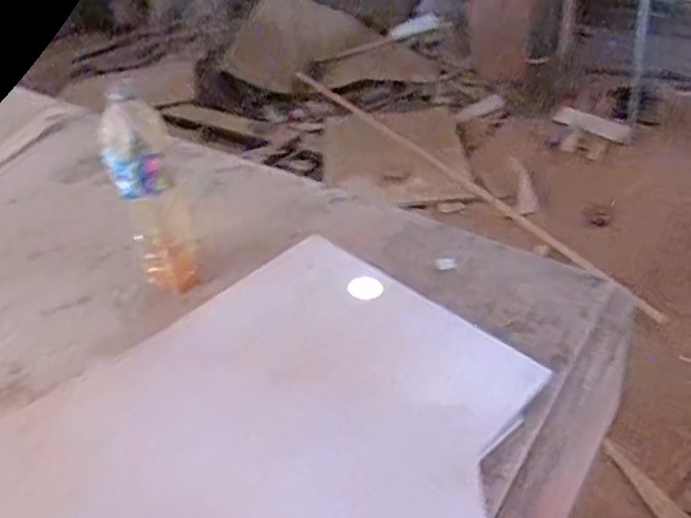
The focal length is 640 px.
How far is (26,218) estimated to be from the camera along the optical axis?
1157 millimetres

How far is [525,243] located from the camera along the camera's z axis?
2.390 meters

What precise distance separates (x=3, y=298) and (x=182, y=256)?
304mm

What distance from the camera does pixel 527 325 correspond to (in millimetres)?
879

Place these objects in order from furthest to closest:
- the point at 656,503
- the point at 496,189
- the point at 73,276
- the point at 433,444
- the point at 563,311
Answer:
the point at 496,189
the point at 656,503
the point at 73,276
the point at 563,311
the point at 433,444

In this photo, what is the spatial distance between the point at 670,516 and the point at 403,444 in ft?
3.840

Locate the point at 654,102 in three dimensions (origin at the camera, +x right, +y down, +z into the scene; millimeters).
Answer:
(1127, -572, 2325)

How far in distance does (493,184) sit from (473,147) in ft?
0.911

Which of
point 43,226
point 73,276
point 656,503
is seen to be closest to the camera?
point 73,276

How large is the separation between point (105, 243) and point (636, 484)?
1352mm

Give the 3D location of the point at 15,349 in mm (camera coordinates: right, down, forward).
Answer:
(-465, 128, 898)

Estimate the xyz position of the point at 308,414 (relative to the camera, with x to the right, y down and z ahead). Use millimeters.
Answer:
(-41, 172, 703)

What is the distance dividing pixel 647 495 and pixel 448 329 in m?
1.043

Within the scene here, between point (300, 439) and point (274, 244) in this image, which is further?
point (274, 244)

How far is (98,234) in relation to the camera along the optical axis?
1.099 m

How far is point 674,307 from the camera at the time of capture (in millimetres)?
1954

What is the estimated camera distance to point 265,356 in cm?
72.5

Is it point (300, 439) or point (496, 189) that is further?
point (496, 189)

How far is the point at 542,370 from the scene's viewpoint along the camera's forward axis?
78.7 centimetres

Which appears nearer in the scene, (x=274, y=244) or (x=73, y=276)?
(x=73, y=276)

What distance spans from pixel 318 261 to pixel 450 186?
64.68 inches

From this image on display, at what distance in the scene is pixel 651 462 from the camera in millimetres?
1626

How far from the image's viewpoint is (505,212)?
2.395 metres
